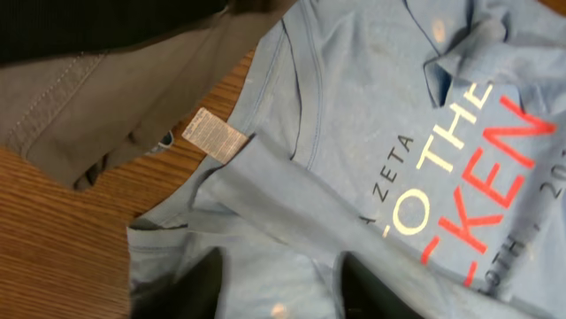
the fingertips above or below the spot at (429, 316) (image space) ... Above.
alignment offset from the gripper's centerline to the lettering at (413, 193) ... Right by 4.4 inches, down by 2.4 inches.
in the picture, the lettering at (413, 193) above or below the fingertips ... Above.
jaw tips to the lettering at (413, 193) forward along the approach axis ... 5.4 inches.
